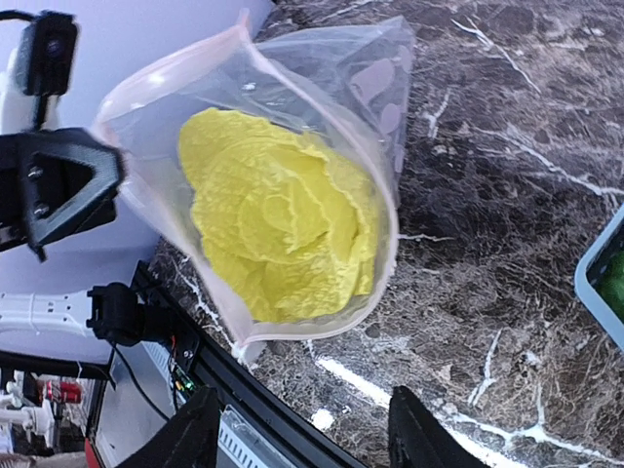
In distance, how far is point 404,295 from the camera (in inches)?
12.24

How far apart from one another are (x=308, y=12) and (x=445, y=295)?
578 mm

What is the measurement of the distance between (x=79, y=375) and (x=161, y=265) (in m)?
0.35

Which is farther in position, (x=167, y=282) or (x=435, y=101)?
(x=167, y=282)

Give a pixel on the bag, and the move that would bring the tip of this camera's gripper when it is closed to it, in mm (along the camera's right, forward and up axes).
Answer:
(384, 68), offset (109, 308, 274)

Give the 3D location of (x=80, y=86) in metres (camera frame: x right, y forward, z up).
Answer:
(-0.414, 0.484, 0.276)

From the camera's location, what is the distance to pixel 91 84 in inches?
19.58

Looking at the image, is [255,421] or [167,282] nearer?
[255,421]

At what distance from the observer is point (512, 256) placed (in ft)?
0.84

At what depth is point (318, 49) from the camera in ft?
1.61

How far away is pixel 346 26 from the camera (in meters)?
0.47

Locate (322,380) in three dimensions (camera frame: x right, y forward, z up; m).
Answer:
(0.021, 0.338, -0.158)

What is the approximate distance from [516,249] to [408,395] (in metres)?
0.24

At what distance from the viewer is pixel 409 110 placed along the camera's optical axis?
36.3cm

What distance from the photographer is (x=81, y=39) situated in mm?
452

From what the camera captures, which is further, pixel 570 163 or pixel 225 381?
pixel 225 381

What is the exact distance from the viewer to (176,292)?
55.4 cm

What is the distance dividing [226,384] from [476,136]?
434 millimetres
